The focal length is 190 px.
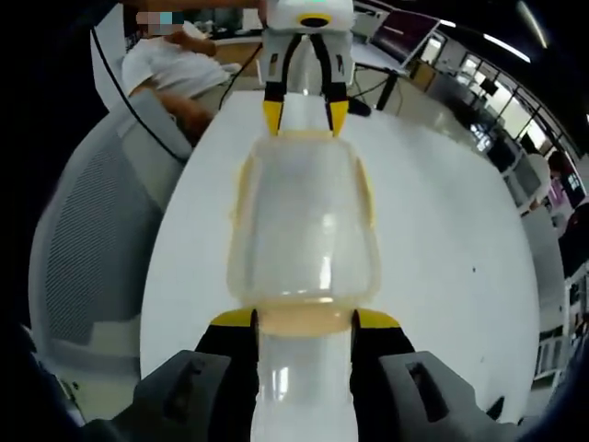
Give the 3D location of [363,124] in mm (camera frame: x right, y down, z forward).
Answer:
(154, -250, 431)

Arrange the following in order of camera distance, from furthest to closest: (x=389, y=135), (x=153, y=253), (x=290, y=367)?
(x=389, y=135)
(x=153, y=253)
(x=290, y=367)

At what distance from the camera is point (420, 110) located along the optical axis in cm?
235.8

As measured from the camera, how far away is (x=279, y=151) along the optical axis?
208mm

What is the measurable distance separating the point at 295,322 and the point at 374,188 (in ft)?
0.927

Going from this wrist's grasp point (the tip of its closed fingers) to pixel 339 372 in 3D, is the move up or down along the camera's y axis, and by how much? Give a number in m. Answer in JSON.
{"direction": "down", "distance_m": 0.128}

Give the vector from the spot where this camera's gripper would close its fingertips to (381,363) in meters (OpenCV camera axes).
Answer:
(0.017, -0.006, -0.075)

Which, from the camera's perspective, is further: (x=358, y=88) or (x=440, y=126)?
(x=440, y=126)

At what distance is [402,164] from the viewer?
1.243 feet

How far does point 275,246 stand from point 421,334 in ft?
0.824

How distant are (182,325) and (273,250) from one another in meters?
0.162

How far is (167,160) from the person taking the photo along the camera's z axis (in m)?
0.273

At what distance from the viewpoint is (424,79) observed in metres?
2.872

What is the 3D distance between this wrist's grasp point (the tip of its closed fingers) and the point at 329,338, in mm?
118

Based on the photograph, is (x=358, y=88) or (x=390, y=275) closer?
(x=390, y=275)

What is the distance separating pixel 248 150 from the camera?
0.333 meters

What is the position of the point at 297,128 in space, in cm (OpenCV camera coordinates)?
(-0.9, -20.4, 38.3)

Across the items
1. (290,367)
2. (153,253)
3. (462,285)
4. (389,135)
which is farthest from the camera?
(389,135)

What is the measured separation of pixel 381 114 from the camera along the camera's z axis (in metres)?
0.485

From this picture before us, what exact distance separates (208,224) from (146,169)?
14.8cm

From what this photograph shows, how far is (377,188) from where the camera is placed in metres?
0.329

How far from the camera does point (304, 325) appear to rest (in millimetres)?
113

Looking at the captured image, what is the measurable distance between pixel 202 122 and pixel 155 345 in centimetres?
63.3

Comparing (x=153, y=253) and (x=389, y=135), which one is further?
(x=389, y=135)

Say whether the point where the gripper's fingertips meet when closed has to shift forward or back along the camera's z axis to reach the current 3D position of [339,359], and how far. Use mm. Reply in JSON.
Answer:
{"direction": "forward", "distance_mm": 67}

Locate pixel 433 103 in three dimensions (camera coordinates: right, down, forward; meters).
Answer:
(2.756, -2.532, 2.824)

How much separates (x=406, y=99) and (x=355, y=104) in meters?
3.103
